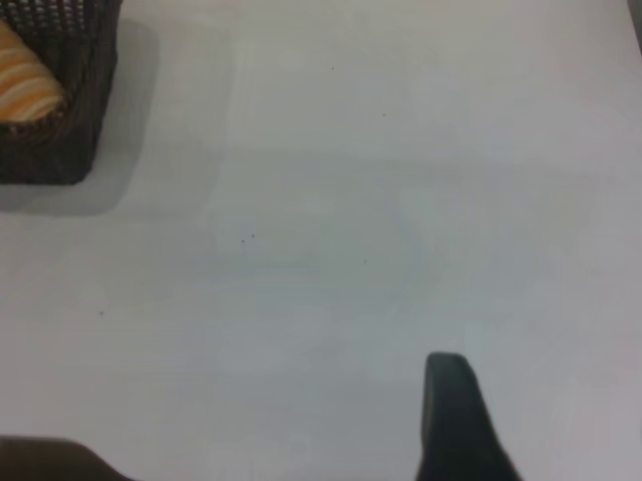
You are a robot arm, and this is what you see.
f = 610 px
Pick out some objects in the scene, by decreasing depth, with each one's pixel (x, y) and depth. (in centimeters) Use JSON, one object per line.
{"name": "dark brown wicker basket", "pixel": [76, 39], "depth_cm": 54.2}
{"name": "orange striped bread", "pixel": [29, 91], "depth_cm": 46.2}

